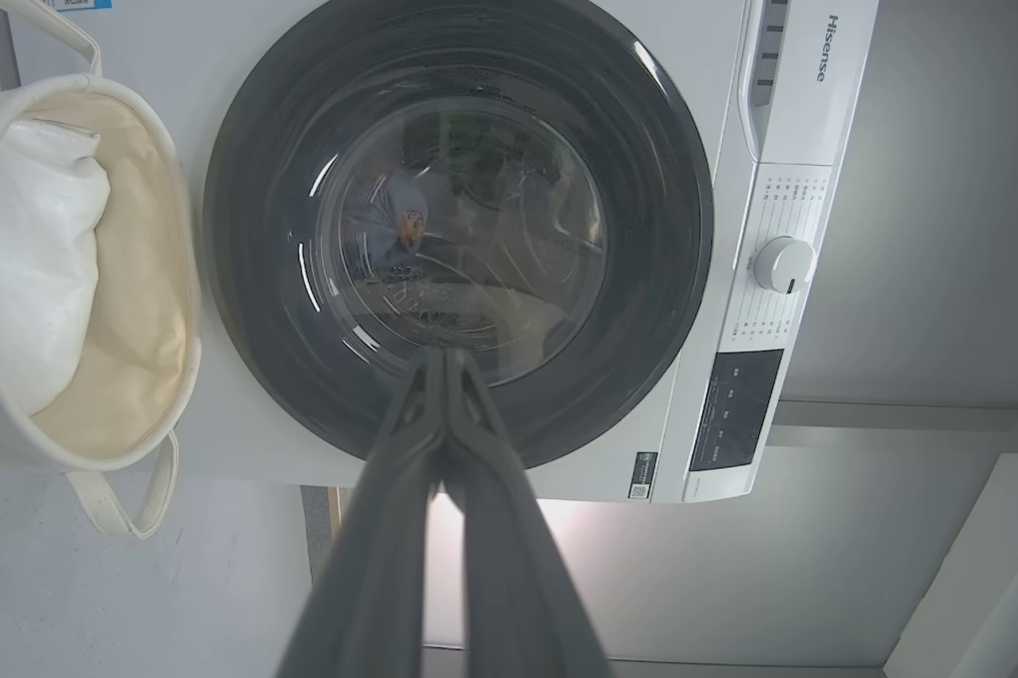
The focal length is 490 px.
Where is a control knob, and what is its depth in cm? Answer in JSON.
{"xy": [782, 264], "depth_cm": 44.9}
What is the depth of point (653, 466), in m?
0.560
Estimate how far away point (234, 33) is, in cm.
43.6
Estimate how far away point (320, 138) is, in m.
0.460
